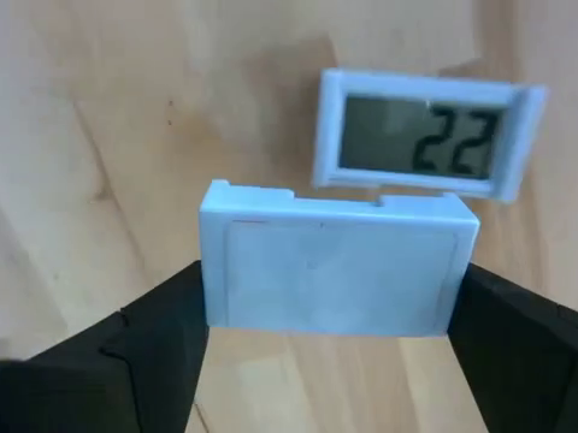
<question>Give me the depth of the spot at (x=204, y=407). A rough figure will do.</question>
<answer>Approximately 183 mm</answer>
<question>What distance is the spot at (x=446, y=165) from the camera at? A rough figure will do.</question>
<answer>Approximately 121 mm</answer>
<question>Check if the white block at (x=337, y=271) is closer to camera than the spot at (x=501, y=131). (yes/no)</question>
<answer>Yes</answer>
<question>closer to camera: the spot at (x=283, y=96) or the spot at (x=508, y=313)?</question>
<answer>The spot at (x=508, y=313)</answer>
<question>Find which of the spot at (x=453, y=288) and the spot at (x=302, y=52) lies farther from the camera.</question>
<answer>The spot at (x=302, y=52)</answer>
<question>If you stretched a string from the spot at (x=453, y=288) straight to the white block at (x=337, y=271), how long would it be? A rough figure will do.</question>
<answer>Approximately 29 mm</answer>
